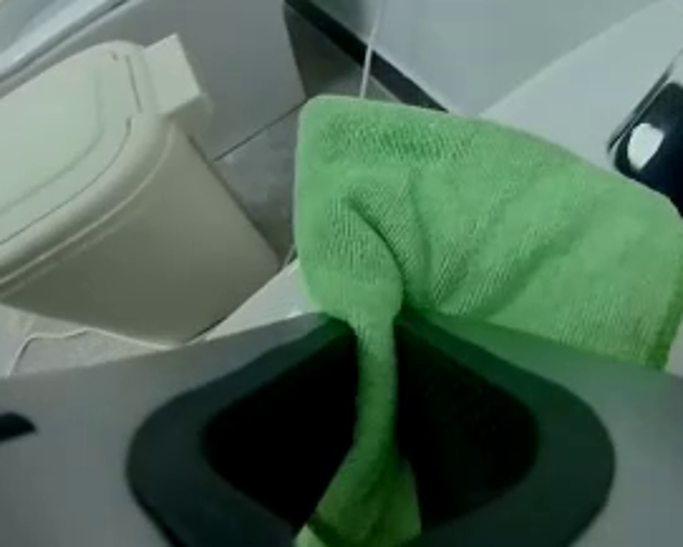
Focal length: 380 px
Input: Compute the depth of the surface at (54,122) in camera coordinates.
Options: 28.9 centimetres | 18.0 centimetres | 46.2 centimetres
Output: 28.9 centimetres
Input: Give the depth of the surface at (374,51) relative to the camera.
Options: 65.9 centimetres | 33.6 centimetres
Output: 65.9 centimetres
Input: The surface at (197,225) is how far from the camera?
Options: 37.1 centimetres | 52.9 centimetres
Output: 37.1 centimetres
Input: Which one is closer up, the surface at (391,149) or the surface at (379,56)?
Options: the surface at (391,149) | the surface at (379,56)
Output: the surface at (391,149)
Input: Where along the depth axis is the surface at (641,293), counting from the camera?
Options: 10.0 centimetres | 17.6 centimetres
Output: 10.0 centimetres
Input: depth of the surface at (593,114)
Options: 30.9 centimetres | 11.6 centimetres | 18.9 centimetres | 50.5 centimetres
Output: 11.6 centimetres
